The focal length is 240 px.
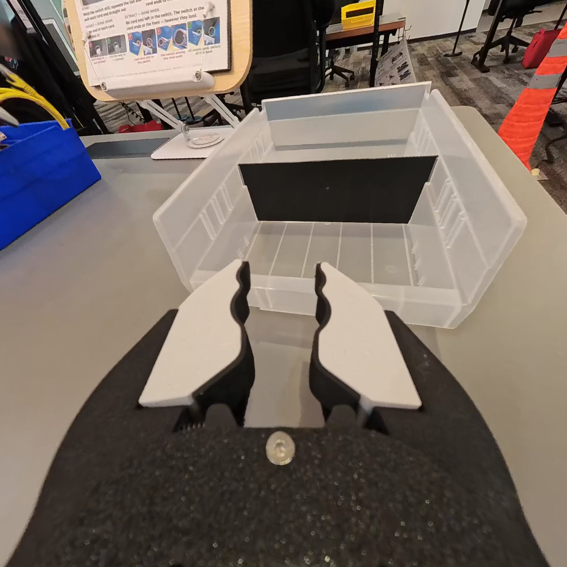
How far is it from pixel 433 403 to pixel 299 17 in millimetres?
1902

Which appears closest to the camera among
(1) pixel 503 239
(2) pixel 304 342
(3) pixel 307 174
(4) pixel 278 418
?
(1) pixel 503 239

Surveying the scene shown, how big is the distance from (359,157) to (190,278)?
304 millimetres

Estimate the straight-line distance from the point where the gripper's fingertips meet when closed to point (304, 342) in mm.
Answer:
84

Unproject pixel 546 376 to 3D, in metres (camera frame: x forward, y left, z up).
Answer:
(0.160, -0.177, -0.063)

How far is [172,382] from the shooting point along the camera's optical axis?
6.5cm

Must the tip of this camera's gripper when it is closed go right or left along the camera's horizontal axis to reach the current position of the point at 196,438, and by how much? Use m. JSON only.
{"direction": "left", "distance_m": 0.018}

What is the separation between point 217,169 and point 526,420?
300mm

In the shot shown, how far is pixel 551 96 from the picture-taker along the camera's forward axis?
3.848 feet

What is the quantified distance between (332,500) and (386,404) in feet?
0.09

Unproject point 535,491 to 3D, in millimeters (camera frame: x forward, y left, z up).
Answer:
(126, -134, -111)

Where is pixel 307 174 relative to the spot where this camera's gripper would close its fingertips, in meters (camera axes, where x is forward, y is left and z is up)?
(0.110, -0.026, 0.105)

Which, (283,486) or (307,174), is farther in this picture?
(307,174)

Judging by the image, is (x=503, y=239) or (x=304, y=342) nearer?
(x=503, y=239)

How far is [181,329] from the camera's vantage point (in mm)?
82

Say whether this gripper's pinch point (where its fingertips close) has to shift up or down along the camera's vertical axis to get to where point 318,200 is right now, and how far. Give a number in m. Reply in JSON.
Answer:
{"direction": "up", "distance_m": 0.086}

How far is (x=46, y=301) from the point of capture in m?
0.27

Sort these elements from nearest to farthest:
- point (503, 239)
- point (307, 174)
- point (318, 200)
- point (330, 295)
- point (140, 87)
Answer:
point (330, 295)
point (503, 239)
point (307, 174)
point (318, 200)
point (140, 87)

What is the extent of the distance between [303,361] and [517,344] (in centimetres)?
15.9

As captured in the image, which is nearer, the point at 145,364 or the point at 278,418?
the point at 145,364

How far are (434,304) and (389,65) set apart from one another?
239.6 centimetres

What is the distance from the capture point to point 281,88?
1580mm

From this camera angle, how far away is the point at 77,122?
1.27 metres

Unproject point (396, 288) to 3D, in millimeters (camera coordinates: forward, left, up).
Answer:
(158, -75, -3)

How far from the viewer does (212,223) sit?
22.2 cm

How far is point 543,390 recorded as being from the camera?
0.15 m

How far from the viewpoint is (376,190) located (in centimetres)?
25.1
